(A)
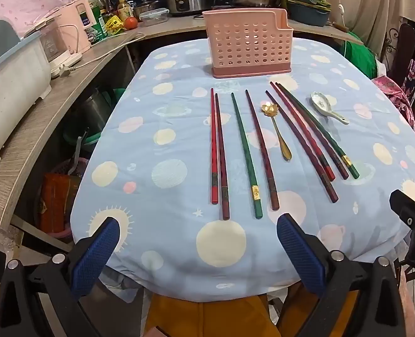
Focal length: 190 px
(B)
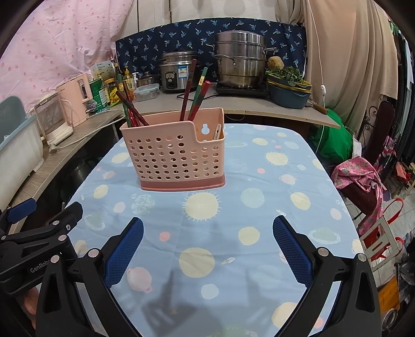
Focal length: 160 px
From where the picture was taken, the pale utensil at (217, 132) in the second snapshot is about 309 mm away.
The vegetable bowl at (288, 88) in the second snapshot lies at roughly 579 mm from the camera.
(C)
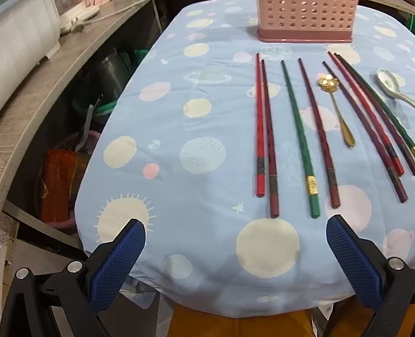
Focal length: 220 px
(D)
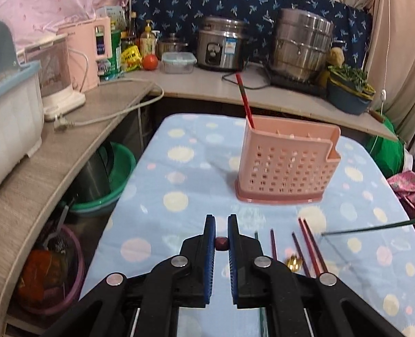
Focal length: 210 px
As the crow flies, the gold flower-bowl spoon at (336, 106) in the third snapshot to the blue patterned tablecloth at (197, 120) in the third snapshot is 172 mm.
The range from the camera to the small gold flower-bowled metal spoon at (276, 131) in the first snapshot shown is 275 mm.
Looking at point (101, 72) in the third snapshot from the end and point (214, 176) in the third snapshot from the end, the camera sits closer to point (214, 176) in the third snapshot from the end.
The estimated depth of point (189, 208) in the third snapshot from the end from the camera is 292 mm.
